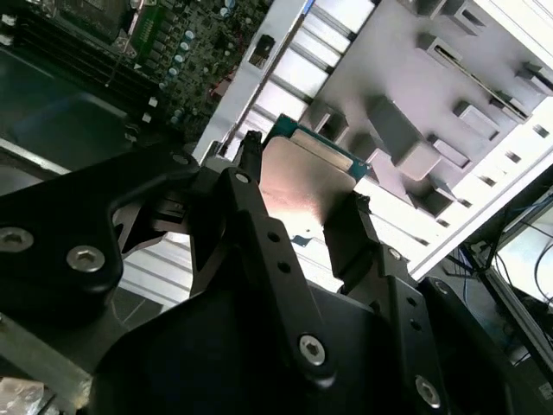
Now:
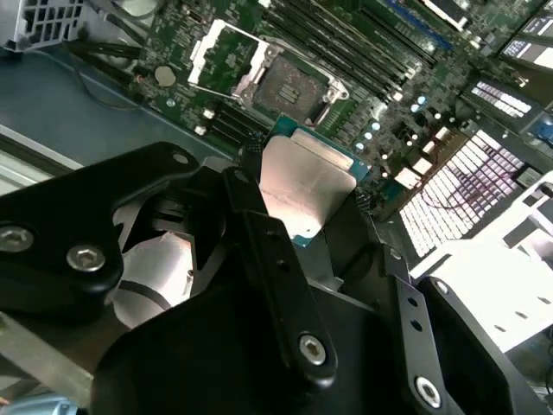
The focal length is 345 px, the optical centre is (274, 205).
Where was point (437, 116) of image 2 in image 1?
[248, 20]
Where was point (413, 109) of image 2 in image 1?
[222, 14]
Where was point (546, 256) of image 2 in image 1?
[409, 189]
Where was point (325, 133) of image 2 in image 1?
[143, 47]
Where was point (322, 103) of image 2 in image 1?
[131, 10]
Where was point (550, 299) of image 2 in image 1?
[427, 239]
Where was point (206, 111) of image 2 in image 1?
[4, 16]
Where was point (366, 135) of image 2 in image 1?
[182, 45]
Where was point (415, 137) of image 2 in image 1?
[230, 45]
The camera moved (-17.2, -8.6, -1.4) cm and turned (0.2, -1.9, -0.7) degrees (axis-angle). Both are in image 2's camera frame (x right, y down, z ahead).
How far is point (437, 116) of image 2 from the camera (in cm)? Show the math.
Same point in image 1: (248, 20)
Lens distortion: small
Without the rotation = (248, 20) rotated by (-0.2, 1.9, 0.7) degrees = (262, 22)
Parallax in x = 262 - 437 = -175 px
Pixels from centre = 262 - 274 = -12 px
Depth = (focal length * move right - pixels from centre * move ahead) / parallax = (345 * (-17.2) - (-12) * (-1.4)) / (-175) = (-5934 - 16.8) / (-175) = -5950.8 / (-175) = 34.0 cm
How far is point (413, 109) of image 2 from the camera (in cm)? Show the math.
Same point in image 1: (222, 14)
Lens distortion: small
Without the rotation = (222, 14) rotated by (-0.2, 1.9, 0.7) degrees = (236, 16)
Parallax in x = 236 - 413 = -177 px
Pixels from centre = 236 - 274 = -38 px
Depth = (focal length * move right - pixels from centre * move ahead) / parallax = (345 * (-17.2) - (-38) * (-1.4)) / (-177) = (-5934 - 53.2) / (-177) = -5987.2 / (-177) = 33.8 cm
